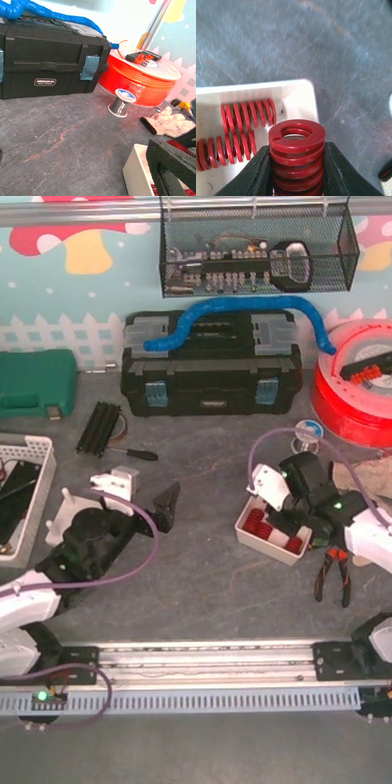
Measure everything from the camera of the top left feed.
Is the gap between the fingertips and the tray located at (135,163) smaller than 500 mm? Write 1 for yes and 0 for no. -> 1
